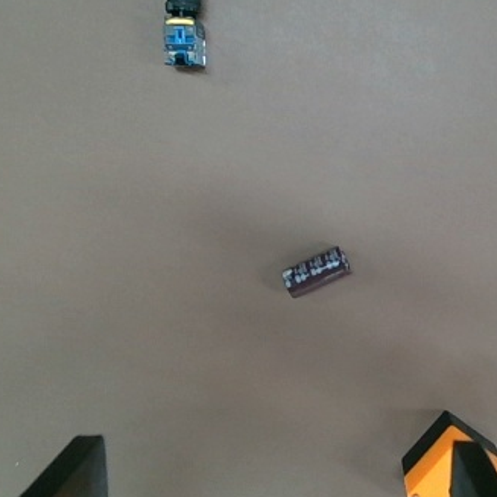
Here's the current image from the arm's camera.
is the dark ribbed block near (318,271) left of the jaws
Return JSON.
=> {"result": false}
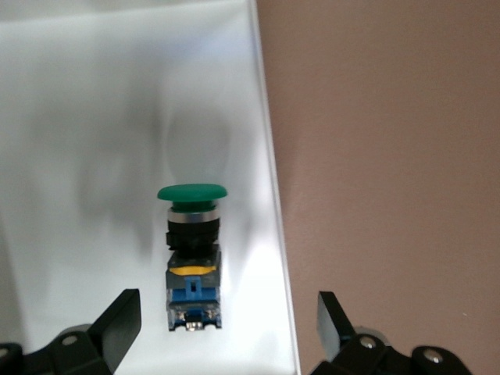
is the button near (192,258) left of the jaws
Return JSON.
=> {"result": true}
